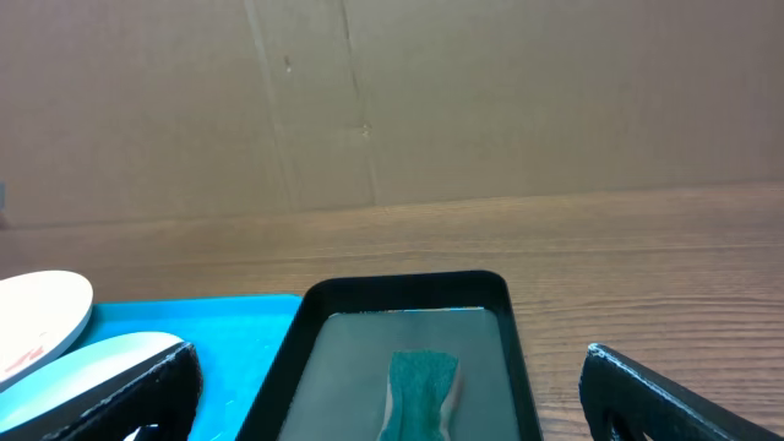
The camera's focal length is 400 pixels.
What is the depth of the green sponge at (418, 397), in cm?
27.3
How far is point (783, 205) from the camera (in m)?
0.48
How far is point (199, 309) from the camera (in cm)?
44.2
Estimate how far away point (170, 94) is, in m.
0.64
